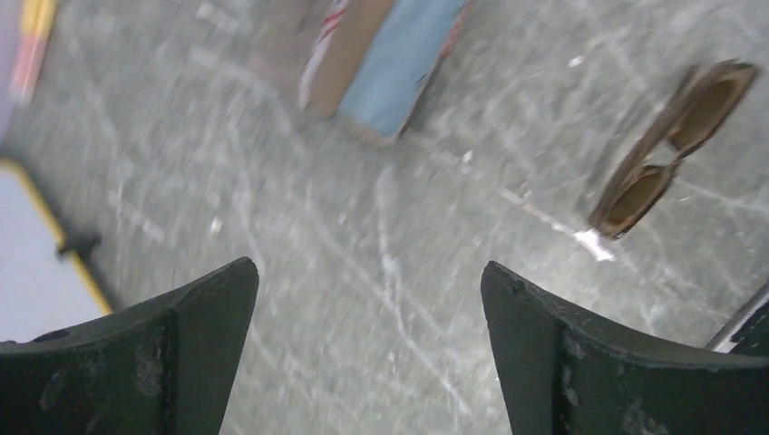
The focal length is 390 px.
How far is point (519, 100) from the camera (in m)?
0.33
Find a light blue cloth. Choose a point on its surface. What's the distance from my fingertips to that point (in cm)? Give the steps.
Where the fingertips would meet: at (367, 266), depth ≈ 14.9 cm
Light blue cloth: at (407, 44), depth ≈ 31.9 cm
Forward = object depth - fingertip depth = 31.9 - 14.9 = 17.0 cm
Right of the fingertips ≈ 2.6 cm
Down from the fingertips ≈ -16.1 cm
Total distance = √(forward² + right² + down²) = √(17.0² + 2.6² + (-16.1)²) = 23.6 cm
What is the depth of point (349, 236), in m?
0.38
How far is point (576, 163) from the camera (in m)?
0.33
